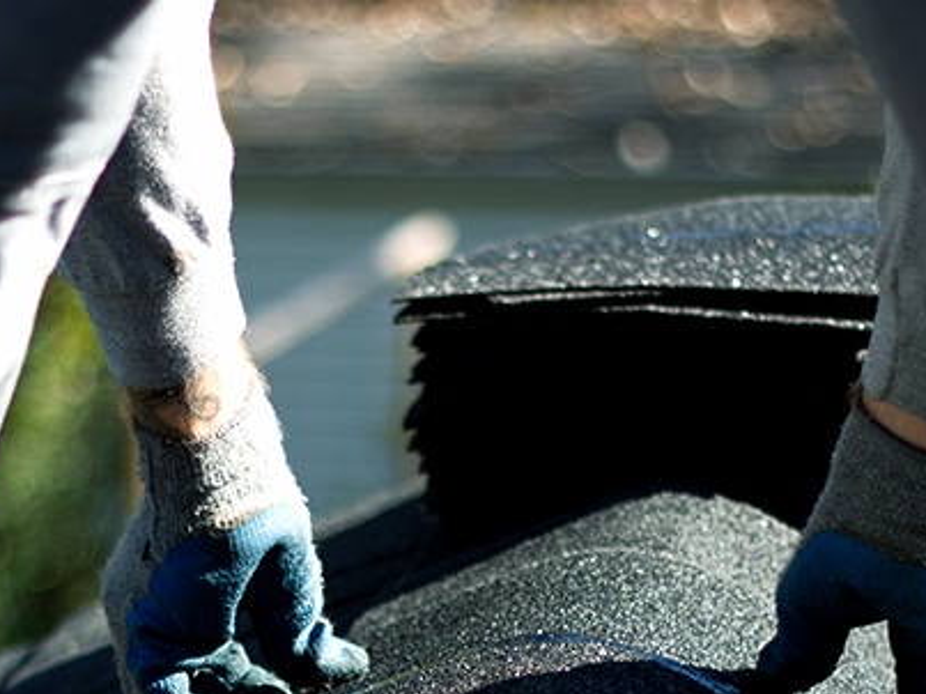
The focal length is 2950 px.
1. Next, the distance between the blue palm work glove near (908,587) and the stack of shingles near (642,357). (Unit: meters)
The distance is about 0.44 m.
2. How far does the stack of shingles lie from the point of view of this shot in meters?
Around 1.85 m.
3. Which is closer: the blue palm work glove near (908,587), pixel (773,442)?
The blue palm work glove near (908,587) is in front.
4. I want to know how far pixel (773,442) is from pixel (481,302). (Unit: meters)
Just about 0.20 m.
5. From the camera, how far is pixel (481,302) in meters?
Approximately 1.86 m.
6. How far does pixel (835,334) lie from the point of view of this shot in meters?
Roughly 1.78 m.
